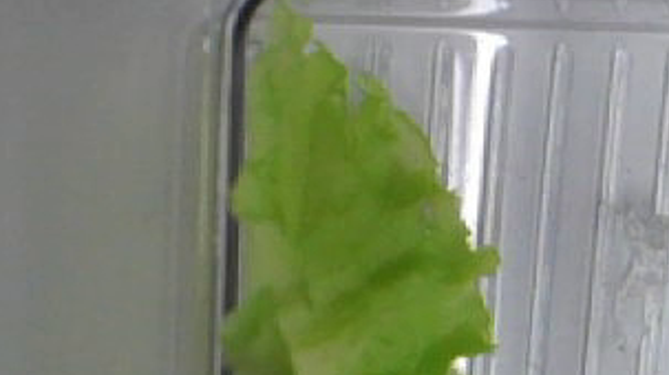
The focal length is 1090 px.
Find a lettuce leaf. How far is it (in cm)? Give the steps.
Location: (363, 272)
Edges: (226, 324), (490, 341)
Apparent span = √((490 − 226)² + (341 − 324)²) = 265 px
Actual span ≈ 4.7 cm
Depth = focal length × actual span / apparent span = 1090 × 4.7 / 265 = 19.3 cm
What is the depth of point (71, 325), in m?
0.176
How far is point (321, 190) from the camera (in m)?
0.171
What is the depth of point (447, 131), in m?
0.186
